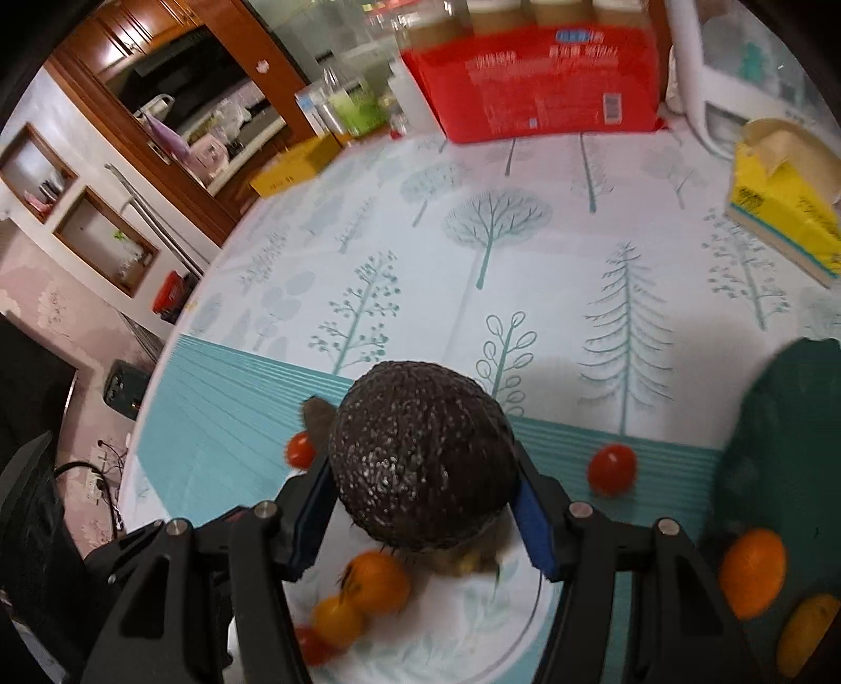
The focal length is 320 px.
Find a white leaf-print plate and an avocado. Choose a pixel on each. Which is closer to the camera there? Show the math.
White leaf-print plate: at (462, 630), depth ≈ 13.2 cm
Avocado: at (421, 445), depth ≈ 8.5 cm
Comparison: 8.5 < 13.2
Closer to the camera: avocado
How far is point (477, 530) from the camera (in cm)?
9.0
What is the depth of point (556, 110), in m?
0.251
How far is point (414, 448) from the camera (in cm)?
8.4
